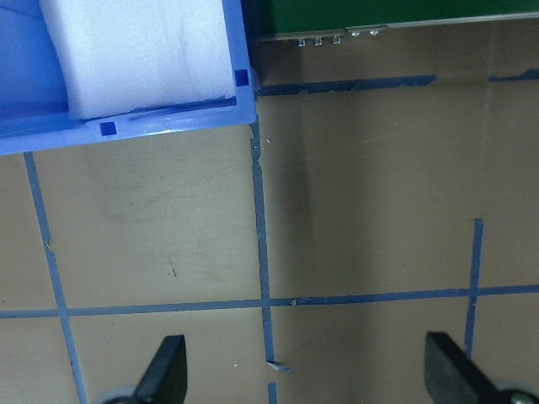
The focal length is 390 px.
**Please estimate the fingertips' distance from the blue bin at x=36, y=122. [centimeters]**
29.6cm.

